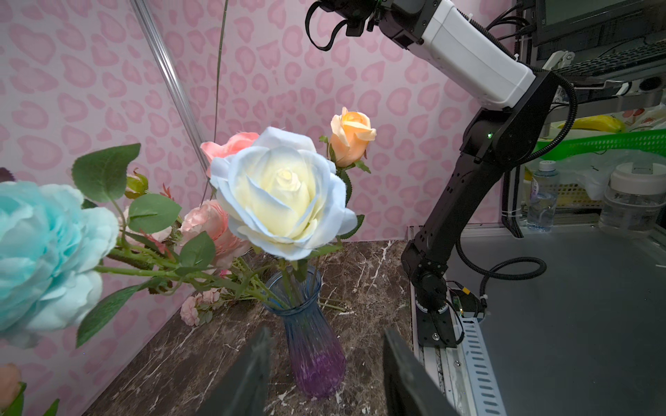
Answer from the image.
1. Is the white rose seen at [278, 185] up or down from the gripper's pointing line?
Up
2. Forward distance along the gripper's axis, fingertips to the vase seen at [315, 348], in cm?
About 19.1 centimeters
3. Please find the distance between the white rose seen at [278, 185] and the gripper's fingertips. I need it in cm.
About 7.6 centimeters
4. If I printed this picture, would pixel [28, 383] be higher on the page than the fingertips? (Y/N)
N
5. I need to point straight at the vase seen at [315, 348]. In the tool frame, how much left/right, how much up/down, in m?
Left by 0.016 meters / down by 0.294 meters
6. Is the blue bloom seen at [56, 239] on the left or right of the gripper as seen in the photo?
Left
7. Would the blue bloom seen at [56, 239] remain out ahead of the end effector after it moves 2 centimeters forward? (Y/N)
Y
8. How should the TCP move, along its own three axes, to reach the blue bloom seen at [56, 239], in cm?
Left by 12.9 centimeters / up by 2.5 centimeters / forward by 3.1 centimeters
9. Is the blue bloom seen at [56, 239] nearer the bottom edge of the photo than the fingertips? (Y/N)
N
